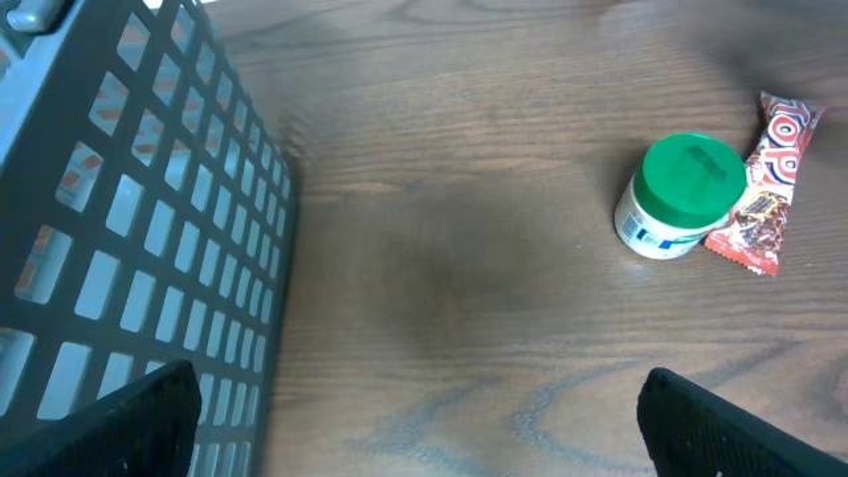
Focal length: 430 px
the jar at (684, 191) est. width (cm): 6.5
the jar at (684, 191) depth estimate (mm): 286
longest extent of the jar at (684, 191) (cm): 10.0
